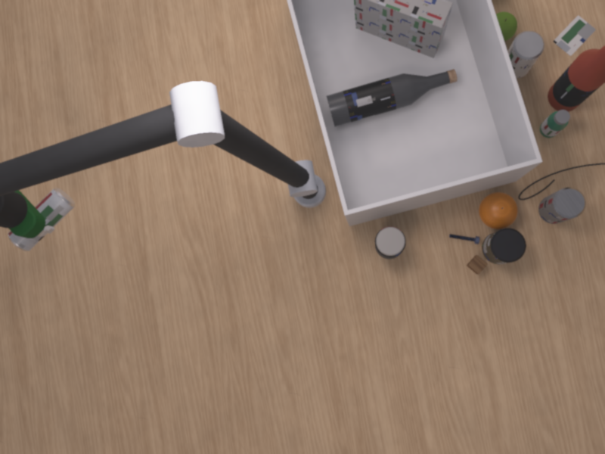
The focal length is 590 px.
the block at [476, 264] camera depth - 4.3 feet.
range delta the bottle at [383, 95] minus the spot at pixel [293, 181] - 0.6 feet.
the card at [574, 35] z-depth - 4.5 feet.
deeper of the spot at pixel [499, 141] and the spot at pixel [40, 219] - The spot at pixel [499, 141].
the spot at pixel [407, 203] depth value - 4.1 feet.
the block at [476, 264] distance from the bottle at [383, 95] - 1.4 feet.
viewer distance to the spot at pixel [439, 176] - 4.5 feet.
